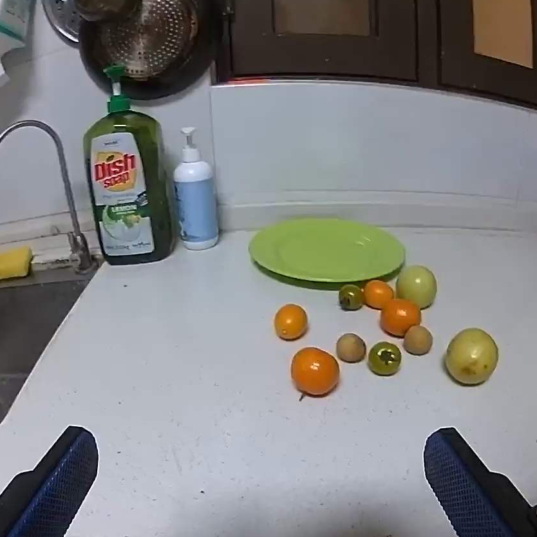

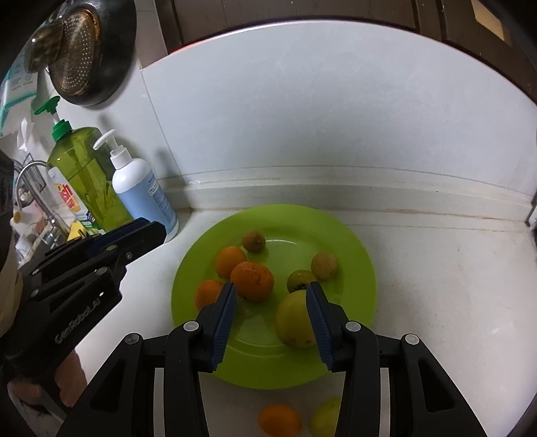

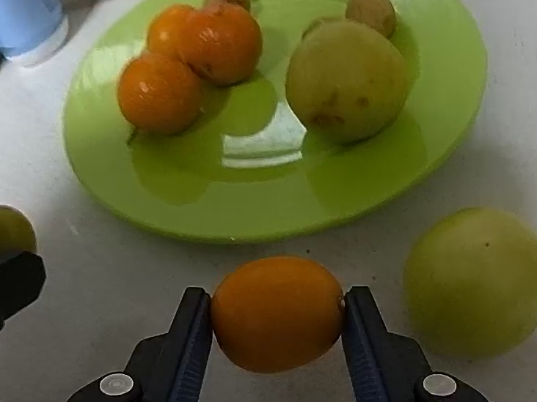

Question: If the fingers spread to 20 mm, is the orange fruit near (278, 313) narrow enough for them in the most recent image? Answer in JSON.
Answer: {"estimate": false}

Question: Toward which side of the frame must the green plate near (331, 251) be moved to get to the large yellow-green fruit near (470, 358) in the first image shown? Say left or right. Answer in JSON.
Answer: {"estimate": "right"}

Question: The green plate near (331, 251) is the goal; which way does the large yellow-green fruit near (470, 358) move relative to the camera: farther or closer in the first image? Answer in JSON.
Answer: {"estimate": "farther"}

